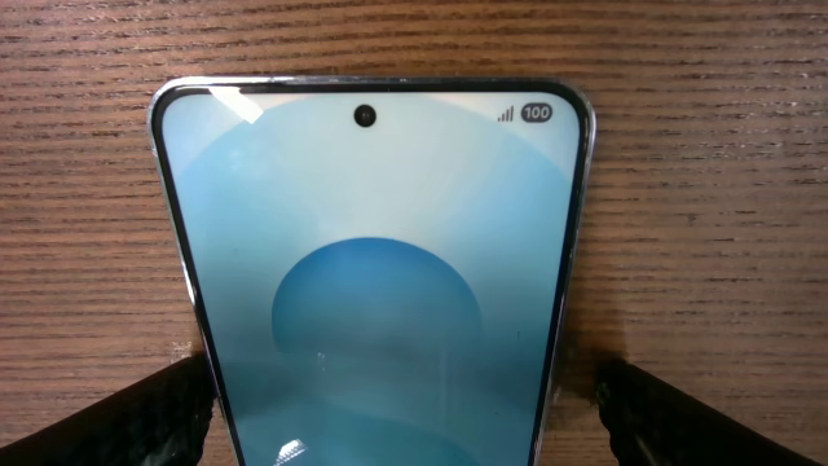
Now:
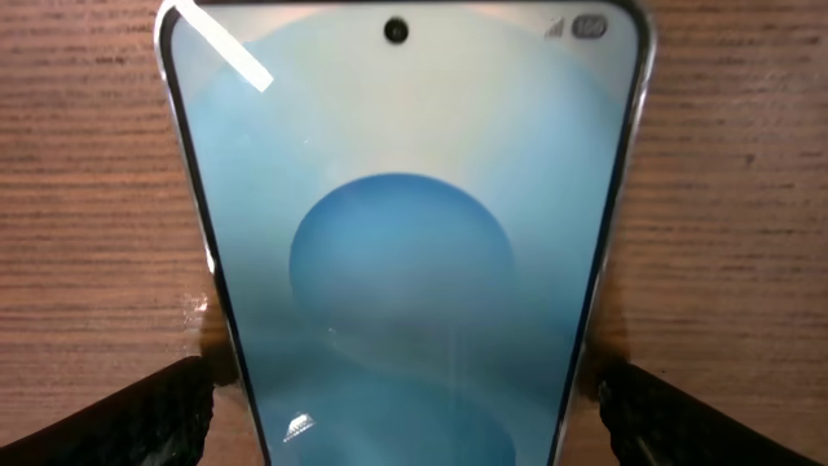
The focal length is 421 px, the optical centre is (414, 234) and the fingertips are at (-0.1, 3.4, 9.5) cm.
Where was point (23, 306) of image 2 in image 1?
[15, 356]
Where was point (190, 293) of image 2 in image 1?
[177, 341]
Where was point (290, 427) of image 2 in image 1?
[280, 454]
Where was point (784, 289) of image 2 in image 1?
[735, 331]
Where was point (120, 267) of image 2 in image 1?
[111, 318]
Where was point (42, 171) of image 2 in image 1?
[38, 231]
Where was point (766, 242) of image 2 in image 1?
[714, 289]
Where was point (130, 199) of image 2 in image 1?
[121, 257]
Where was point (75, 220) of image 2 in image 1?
[68, 276]
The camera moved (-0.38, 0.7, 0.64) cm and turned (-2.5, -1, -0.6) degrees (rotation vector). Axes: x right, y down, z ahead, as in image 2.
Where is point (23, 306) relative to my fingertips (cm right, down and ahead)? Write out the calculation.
Match in image 1: (15, 356)
Lens distortion: small
Corrected for the turn = (15, 356) rotated by (2.5, 1, 0.6) degrees = (32, 331)
Parallax in y = 331 - 306 = 25 px
Pixels from centre = 331 - 234 = 97 px
Depth = (focal length * move down - pixels from centre * move ahead) / parallax = (421 * 0.7 - 97 * 0.64) / 25 = (294.7 - 62.08) / 25 = 232.62 / 25 = 9.3 cm
Right of the camera = (x - centre x) * depth / focal length = (23 - 414) * 9.3 / 421 = -8.6 cm
Down from the camera = (y - centre y) * depth / focal length = (306 - 234) * 9.3 / 421 = 1.6 cm
Offset = (right, down, depth) - fingertips = (-8.6, 1.6, 9.3) - (-0.1, 3.4, 9.5) = (-8.5, -1.8, -0.2) cm
Between the fingers? no
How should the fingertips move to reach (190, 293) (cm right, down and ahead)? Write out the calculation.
Match in image 1: (177, 341)
Lens distortion: small
Corrected for the turn = (177, 341) rotated by (2.5, 1, 0.6) degrees = (188, 318)
Parallax in y = 318 - 293 = 25 px
Pixels from centre = 318 - 234 = 84 px
Depth = (focal length * move down - pixels from centre * move ahead) / parallax = (421 * 0.7 - 84 * 0.64) / 25 = (294.7 - 53.76) / 25 = 240.94 / 25 = 9.6 cm
Right of the camera = (x - centre x) * depth / focal length = (190 - 414) * 9.6 / 421 = -5.1 cm
Down from the camera = (y - centre y) * depth / focal length = (293 - 234) * 9.6 / 421 = 1.3 cm
Offset = (right, down, depth) - fingertips = (-5.1, 1.3, 9.6) - (-0.1, 3.4, 9.5) = (-5.0, -2.1, 0.1) cm
Between the fingers? no
